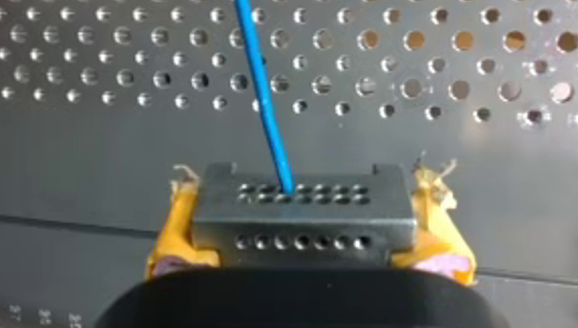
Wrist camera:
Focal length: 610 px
Where along the depth axis is point 506,167, counting from the camera? Report lengths in meters. 0.258 m.
Which of point 120,280 and point 336,1 is the camera farther from? Point 120,280.
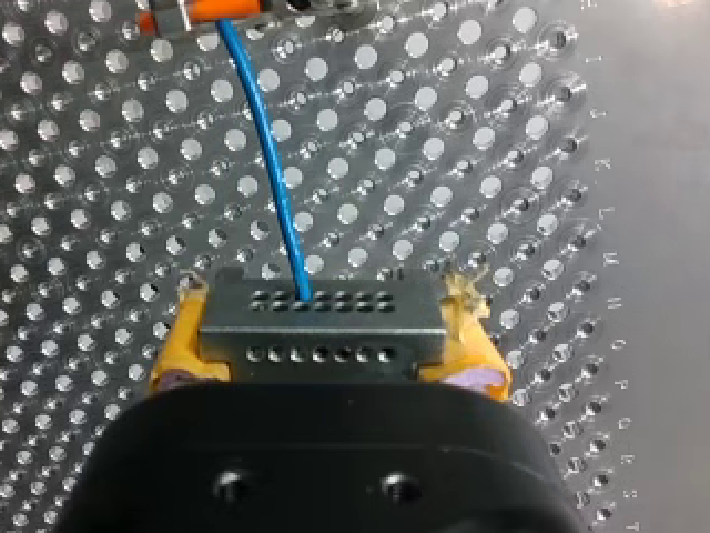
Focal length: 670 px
Where along the depth axis is point 595,376, counting from the camera? Report lengths in meters. 0.329 m.
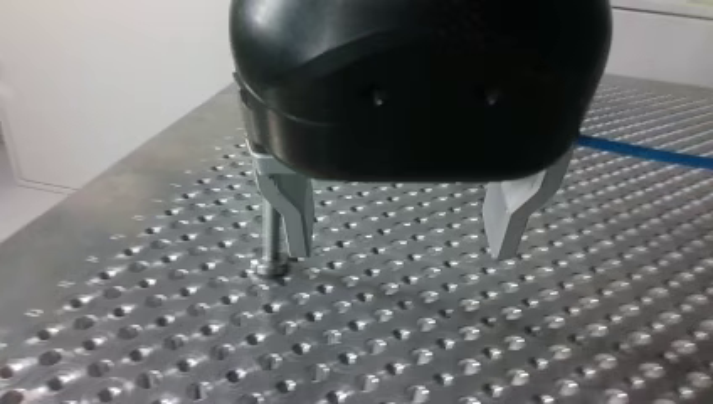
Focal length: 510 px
Where along the depth axis is point 290,325, counting from the camera? Report lengths in meters. 0.229 m.
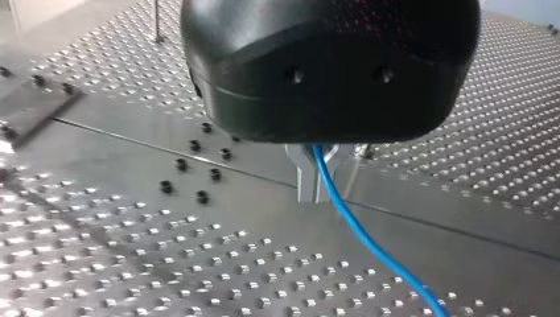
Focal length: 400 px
Where along the depth axis is point 107,37, counting from the camera? Report lengths in meters. 0.500 m.
